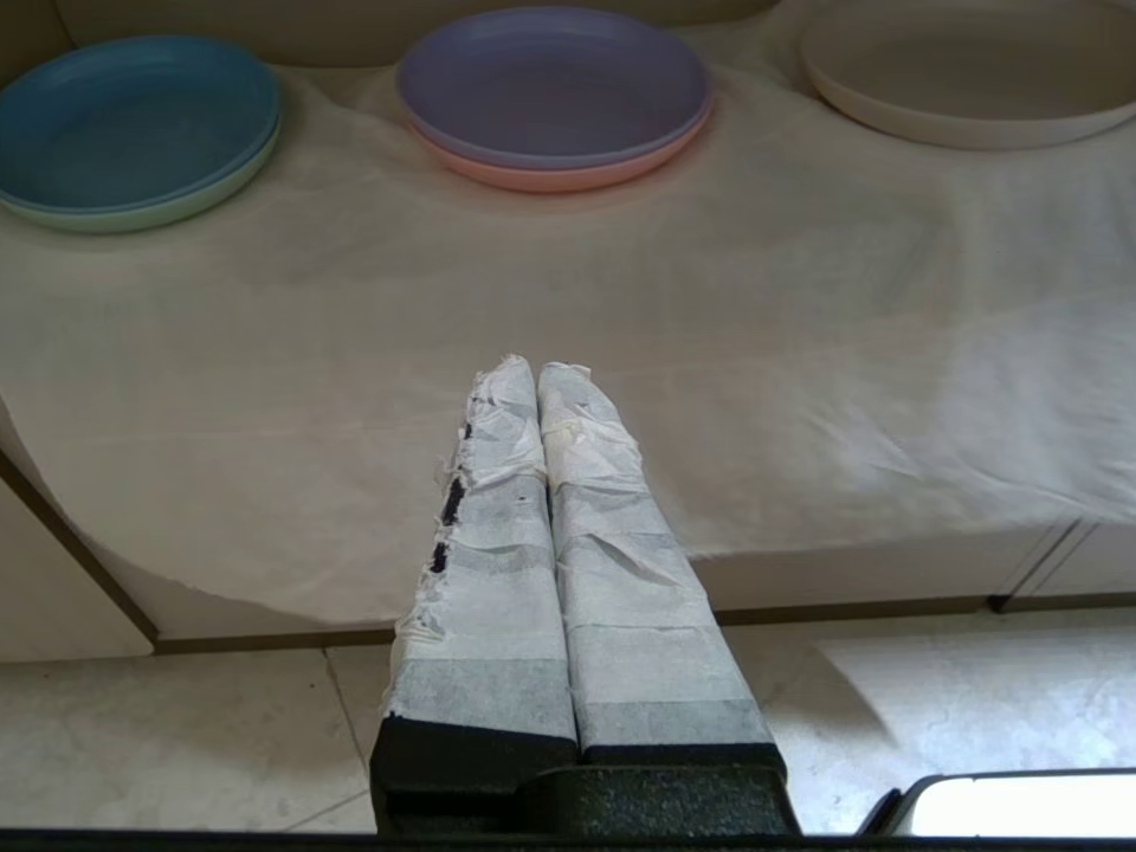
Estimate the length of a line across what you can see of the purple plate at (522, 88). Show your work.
True span: about 20.1 cm
Opposite edges: (399, 88), (709, 88)
Span in pixels = 709 - 399 = 310 px
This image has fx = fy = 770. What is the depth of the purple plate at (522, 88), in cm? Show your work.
Depth = focal length * true span / span in pixels = 770 * 20.1 / 310 = 49.9 cm
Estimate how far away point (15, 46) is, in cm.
56.7
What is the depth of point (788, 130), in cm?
48.4
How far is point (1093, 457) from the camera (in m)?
0.464
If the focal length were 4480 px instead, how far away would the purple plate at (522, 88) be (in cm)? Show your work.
Depth = focal length * true span / span in pixels = 4480 * 20.1 / 310 = 290.5 cm
